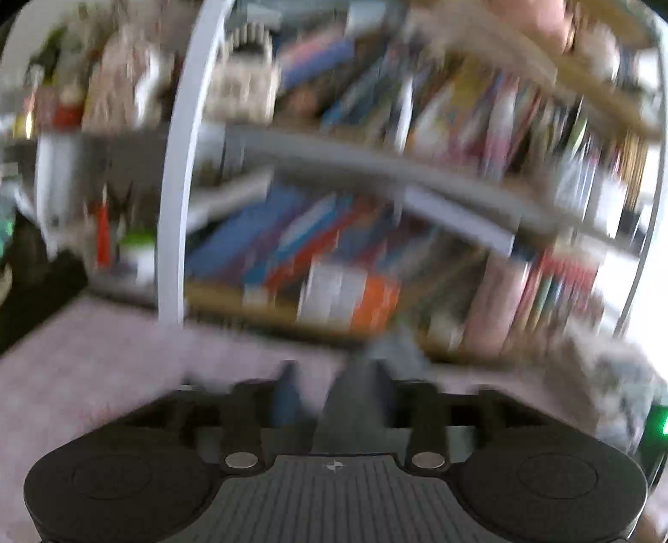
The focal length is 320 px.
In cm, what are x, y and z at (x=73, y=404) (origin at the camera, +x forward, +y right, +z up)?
(23.2, -28.0, -13.6)

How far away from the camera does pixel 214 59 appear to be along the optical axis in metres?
0.364

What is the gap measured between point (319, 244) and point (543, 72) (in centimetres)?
48.0

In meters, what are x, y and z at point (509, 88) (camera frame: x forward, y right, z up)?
(0.435, 0.310, 0.332)

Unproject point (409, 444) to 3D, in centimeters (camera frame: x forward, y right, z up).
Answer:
(6.1, 1.7, -3.8)

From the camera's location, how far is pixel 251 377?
1.233ft

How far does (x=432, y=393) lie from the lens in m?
0.084

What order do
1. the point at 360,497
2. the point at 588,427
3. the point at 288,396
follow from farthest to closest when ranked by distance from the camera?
the point at 588,427 > the point at 288,396 > the point at 360,497

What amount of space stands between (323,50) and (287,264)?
0.358m

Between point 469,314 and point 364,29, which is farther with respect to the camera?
point 469,314

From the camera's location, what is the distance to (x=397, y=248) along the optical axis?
0.519m

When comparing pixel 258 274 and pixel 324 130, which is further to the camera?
pixel 258 274

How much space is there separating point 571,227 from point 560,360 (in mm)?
273

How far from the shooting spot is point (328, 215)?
506mm

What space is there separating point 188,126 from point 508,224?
65.2 centimetres

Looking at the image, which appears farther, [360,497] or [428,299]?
[428,299]

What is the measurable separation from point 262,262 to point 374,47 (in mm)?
405

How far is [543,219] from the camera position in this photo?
20.99 inches

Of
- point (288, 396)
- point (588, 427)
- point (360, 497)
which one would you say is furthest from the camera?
point (588, 427)

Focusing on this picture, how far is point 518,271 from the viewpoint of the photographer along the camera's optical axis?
455mm

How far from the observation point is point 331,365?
1.455ft

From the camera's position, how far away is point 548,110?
1.433ft

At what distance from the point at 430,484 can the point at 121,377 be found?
0.380 metres
